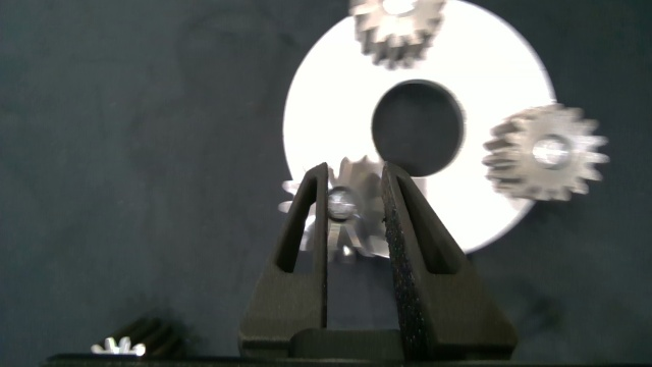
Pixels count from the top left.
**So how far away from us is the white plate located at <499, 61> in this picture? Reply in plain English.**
From where the picture was taken, the white plate located at <499, 61> is about 17.2 cm away.

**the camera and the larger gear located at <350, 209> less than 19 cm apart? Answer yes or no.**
Yes

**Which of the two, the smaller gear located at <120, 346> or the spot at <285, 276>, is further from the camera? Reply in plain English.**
Checking the smaller gear located at <120, 346> against the spot at <285, 276>, the farther from the camera turns out to be the smaller gear located at <120, 346>.

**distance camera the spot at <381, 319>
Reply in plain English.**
The spot at <381, 319> sits 18.3 cm from the camera.

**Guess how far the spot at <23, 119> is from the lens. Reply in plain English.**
In this image, the depth of the spot at <23, 119> is roughly 19.8 cm.

